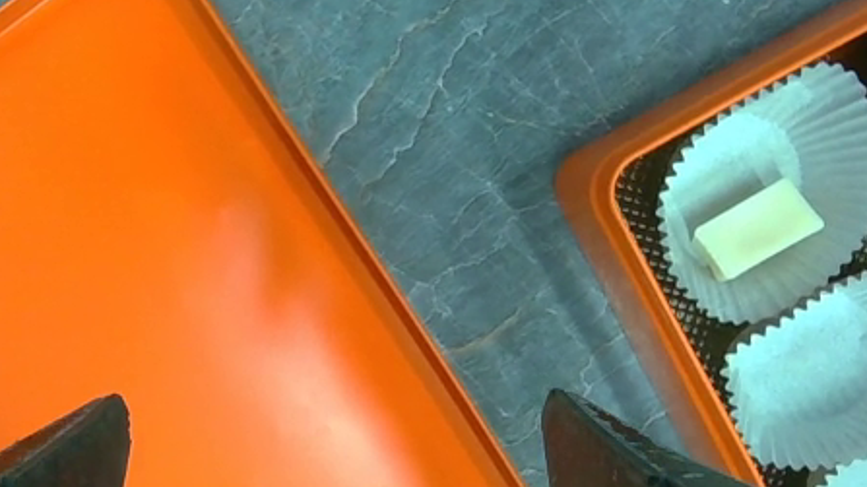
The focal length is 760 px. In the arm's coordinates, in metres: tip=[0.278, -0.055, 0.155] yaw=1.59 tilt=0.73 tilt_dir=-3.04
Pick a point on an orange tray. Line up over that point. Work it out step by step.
Orange tray: pixel (84, 210)
Going straight down, the gripper lands at: (366, 307)
Offset right in the image: about -0.108 m
Offset up in the image: about 0.037 m
Image right, in the arm's axes = (cos(yaw), sin(yaw)) = (cos(1.59), sin(1.59)) = (-0.019, 1.000)
Image up, in the arm's axes = (-sin(yaw), cos(yaw)) = (-1.000, -0.019)
Move = offset right * image right + offset up * image up = -0.108 * (-0.019, 1.000) + 0.037 * (-1.000, -0.019) = (-0.035, -0.109) m
Target = tip + move = (0.278, -0.055) + (-0.035, -0.109) = (0.243, -0.164) m
Length of the move = sqrt((-0.035)^2 + (-0.109)^2) = 0.114 m
Lined up before the move (within 0.02 m)? 0.114 >= 0.02, so no
